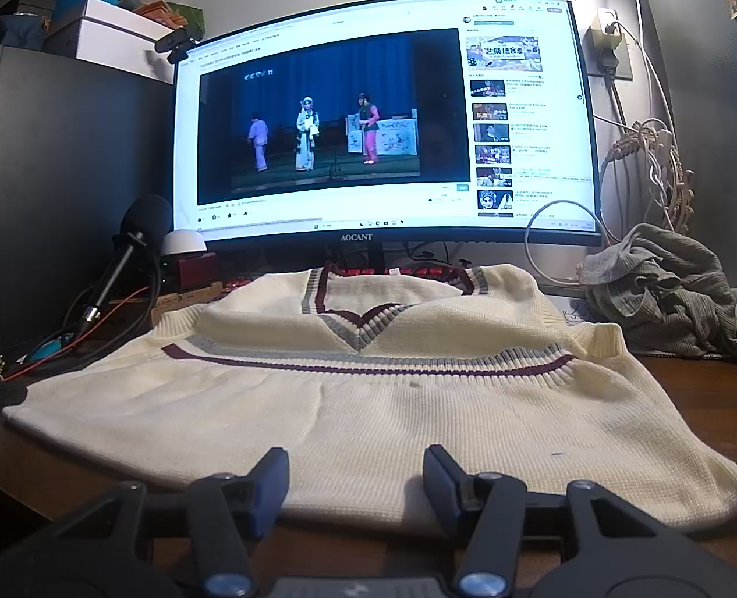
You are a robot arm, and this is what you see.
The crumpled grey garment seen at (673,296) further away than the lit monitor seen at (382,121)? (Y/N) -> N
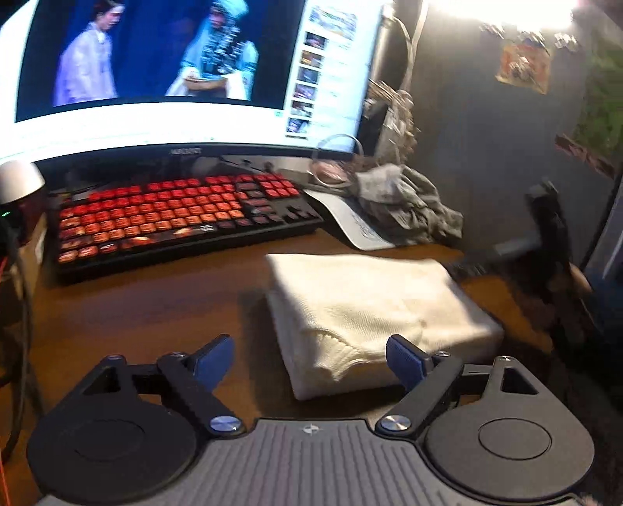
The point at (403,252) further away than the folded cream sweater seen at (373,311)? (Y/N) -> Y
